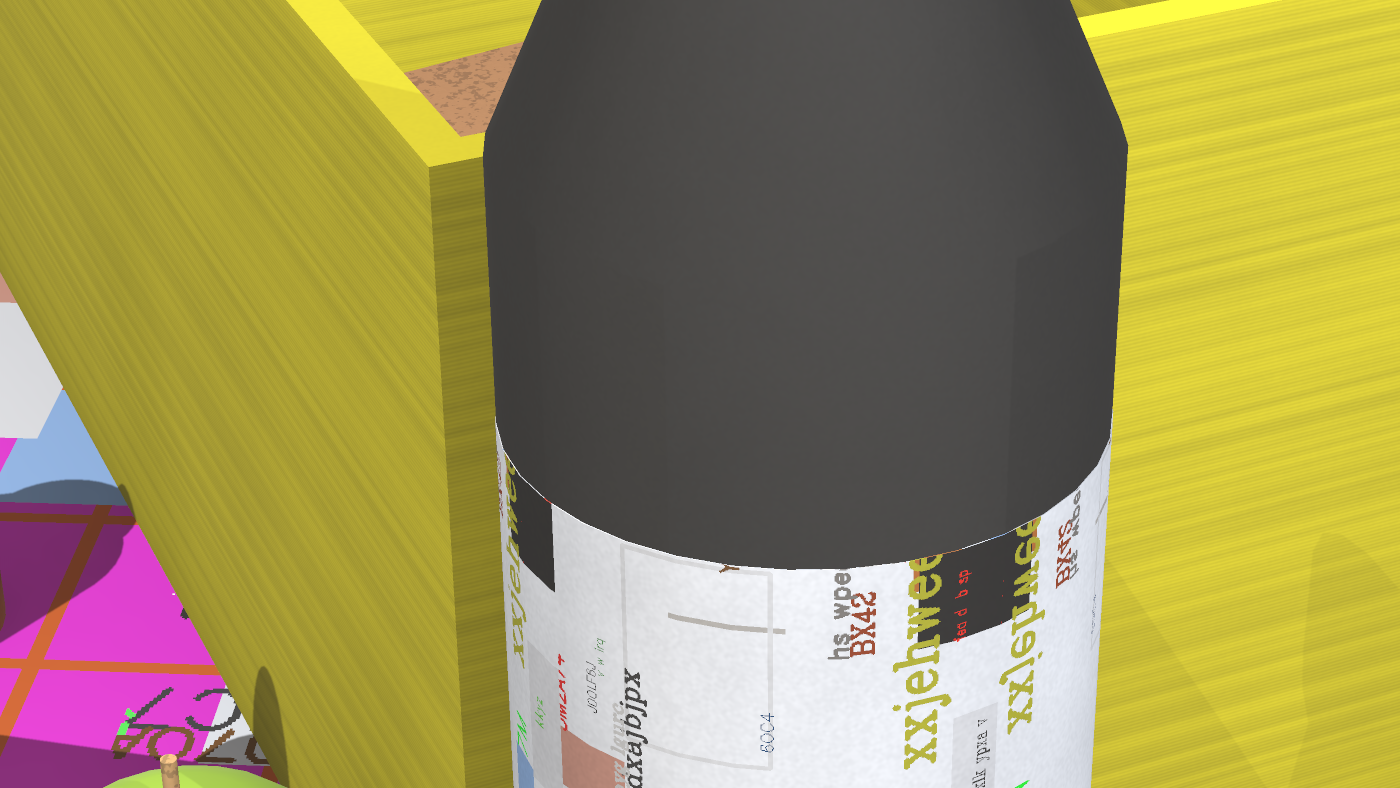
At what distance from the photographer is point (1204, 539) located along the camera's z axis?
49.7cm

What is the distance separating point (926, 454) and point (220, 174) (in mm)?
197

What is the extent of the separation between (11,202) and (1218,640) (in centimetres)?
32.8

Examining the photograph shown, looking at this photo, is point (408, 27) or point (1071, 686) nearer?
point (1071, 686)

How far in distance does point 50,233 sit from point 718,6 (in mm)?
365

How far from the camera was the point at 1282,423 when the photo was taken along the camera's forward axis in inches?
19.41

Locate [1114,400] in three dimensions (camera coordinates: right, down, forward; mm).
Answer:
(61, 1, 477)

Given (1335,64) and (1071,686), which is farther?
(1335,64)

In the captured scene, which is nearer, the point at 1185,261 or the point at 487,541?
the point at 487,541

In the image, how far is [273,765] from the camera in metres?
0.58

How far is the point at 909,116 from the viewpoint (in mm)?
346

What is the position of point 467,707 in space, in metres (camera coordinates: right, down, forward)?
(-0.033, 0.044, 0.454)

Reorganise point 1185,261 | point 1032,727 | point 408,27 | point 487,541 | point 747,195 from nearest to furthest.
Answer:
point 747,195 → point 1032,727 → point 487,541 → point 1185,261 → point 408,27

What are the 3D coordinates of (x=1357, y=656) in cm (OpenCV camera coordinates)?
(10.7, 4.3, 52.3)

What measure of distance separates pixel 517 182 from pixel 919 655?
0.07m

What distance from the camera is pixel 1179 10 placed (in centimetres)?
45.3

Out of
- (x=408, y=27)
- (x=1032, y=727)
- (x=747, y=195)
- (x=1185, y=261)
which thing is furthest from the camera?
(x=408, y=27)

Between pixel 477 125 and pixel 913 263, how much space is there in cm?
42.8

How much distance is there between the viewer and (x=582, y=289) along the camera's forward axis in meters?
0.36

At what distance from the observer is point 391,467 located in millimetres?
461

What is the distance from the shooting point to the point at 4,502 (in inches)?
26.26

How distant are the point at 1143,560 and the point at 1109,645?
1.5cm

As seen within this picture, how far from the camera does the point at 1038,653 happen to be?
1.260ft
